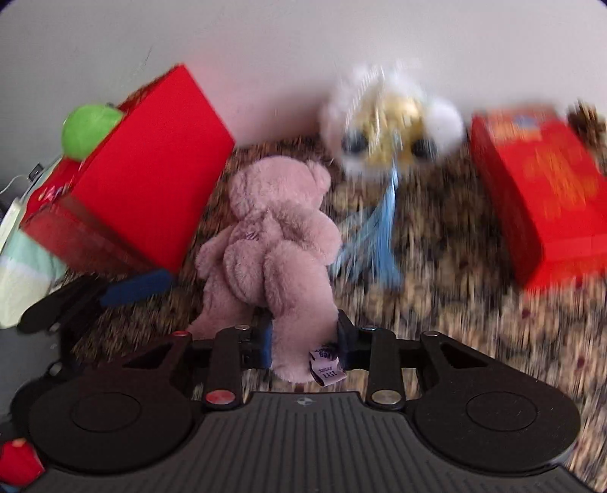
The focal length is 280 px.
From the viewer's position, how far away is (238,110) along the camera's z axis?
0.864 ft

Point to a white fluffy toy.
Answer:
(391, 118)

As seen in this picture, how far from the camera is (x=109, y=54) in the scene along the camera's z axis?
0.197 meters

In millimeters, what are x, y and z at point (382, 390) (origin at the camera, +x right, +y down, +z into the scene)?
(17, 32, 60)

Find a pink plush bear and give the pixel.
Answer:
(273,235)

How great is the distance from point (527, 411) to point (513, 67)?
254mm

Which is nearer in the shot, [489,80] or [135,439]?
[135,439]

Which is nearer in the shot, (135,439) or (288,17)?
(135,439)

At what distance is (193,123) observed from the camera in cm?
22.6

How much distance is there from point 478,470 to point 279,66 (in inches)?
11.17

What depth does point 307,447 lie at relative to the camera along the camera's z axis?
43mm

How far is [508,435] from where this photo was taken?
38mm

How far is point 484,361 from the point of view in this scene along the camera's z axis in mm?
66

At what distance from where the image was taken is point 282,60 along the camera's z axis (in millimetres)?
207

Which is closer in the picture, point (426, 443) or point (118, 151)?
point (426, 443)

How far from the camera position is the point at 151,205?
18.8cm

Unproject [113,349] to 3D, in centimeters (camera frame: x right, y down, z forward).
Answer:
(-17.7, 8.5, 20.0)

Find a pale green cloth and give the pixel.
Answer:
(23, 273)

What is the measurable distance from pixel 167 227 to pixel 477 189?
0.234 metres

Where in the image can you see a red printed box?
[550,190]

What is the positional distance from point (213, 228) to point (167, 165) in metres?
0.067
